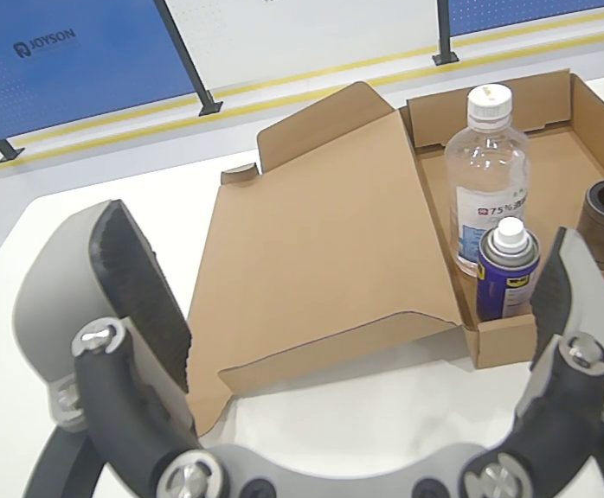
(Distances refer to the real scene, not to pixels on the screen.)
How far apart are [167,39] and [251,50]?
0.47 m

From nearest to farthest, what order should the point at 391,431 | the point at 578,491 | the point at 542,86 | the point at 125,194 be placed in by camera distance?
the point at 578,491
the point at 391,431
the point at 542,86
the point at 125,194

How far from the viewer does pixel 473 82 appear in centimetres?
197.1

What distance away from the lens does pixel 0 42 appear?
2.31m

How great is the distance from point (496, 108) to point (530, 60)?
2196 mm

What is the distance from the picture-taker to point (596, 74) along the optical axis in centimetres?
174.2

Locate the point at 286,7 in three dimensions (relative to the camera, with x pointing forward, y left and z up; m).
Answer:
(2.133, 0.090, 1.311)

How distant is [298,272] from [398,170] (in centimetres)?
14.9

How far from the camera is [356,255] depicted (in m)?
0.39

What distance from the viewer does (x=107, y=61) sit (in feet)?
7.80

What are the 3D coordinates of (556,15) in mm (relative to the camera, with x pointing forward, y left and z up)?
(2060, -1438, 1320)

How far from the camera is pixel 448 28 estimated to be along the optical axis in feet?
7.09

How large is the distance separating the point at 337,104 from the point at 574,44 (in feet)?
7.28

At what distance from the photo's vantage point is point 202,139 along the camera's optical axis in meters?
2.28

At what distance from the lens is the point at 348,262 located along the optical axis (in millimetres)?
389

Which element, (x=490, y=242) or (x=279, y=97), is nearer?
(x=490, y=242)

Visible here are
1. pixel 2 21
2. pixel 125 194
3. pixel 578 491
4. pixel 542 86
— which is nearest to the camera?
pixel 578 491

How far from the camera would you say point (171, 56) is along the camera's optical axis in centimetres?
235.3

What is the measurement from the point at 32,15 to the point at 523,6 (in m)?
2.69

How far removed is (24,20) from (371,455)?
282.7 cm

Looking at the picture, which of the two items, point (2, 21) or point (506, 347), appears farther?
point (2, 21)

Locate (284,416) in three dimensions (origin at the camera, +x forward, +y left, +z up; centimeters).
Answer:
(36.3, 1.4, -13.9)

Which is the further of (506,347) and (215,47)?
(215,47)
